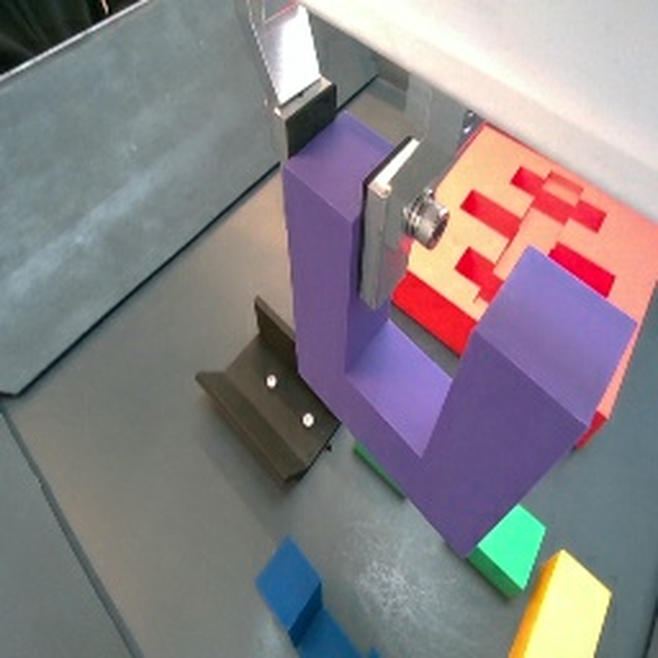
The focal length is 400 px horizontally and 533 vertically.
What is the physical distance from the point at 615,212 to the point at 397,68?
1.197 ft

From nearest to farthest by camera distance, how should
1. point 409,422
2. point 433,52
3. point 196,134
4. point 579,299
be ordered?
1. point 433,52
2. point 579,299
3. point 409,422
4. point 196,134

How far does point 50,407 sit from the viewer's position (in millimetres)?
411

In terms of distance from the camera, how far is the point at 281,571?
247 millimetres

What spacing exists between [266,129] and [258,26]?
0.484 meters

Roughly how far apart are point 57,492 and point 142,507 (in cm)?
8.4

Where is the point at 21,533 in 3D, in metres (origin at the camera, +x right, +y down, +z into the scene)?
(-0.252, 0.129, 0.333)

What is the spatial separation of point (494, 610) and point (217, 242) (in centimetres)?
42.0

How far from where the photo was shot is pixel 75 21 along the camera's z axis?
91.4 cm

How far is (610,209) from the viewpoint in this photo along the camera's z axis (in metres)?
0.453

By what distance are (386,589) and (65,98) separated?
19.76 inches

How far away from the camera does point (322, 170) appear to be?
0.416ft

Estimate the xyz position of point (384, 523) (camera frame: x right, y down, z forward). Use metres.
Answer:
(0.056, 0.130, 0.356)

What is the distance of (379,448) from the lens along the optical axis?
0.180 metres

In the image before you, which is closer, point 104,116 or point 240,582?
point 240,582

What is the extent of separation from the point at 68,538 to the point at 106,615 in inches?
2.87

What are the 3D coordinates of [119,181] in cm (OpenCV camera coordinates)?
(-23.8, -13.0, 46.9)

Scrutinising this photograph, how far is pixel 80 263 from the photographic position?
17.59 inches

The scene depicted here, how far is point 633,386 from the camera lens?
16.23 inches

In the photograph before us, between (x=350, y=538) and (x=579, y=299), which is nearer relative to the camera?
(x=579, y=299)

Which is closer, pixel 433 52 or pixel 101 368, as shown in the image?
pixel 433 52

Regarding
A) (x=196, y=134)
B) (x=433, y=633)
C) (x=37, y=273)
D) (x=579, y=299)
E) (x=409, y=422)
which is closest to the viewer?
(x=579, y=299)

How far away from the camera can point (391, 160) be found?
0.385 ft
